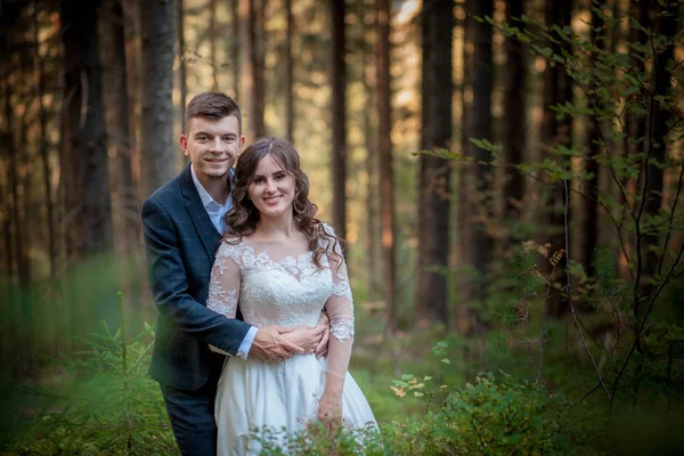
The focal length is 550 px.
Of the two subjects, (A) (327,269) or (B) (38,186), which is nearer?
(A) (327,269)

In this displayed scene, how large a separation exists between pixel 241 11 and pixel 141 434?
9884mm

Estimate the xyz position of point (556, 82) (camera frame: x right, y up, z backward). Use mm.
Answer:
(3837, 2596, -9836)

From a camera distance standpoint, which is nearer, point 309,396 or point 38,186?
point 309,396

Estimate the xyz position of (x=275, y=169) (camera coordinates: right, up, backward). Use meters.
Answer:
(-0.39, 0.34, -3.19)

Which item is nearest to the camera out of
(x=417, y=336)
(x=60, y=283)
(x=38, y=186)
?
(x=60, y=283)

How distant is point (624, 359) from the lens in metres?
3.63

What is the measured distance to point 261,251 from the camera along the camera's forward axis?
3.17m

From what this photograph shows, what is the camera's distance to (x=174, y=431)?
10.7 feet

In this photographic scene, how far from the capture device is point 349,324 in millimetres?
3285

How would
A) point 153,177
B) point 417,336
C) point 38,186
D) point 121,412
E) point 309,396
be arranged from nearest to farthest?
point 309,396 → point 121,412 → point 153,177 → point 417,336 → point 38,186

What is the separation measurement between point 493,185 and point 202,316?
8.00 meters

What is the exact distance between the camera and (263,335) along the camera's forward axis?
3.06m

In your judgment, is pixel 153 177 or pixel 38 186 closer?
pixel 153 177

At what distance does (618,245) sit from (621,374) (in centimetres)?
604

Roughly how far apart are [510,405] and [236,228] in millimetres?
1847

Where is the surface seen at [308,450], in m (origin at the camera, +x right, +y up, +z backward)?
(-0.17, -1.13, -2.79)

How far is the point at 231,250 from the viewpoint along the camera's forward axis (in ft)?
10.3

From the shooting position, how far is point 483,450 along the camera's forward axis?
9.99 feet

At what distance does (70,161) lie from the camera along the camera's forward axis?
24.0ft

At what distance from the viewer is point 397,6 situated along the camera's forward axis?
1345 centimetres

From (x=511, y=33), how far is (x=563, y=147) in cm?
92

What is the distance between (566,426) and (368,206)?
48.5 ft
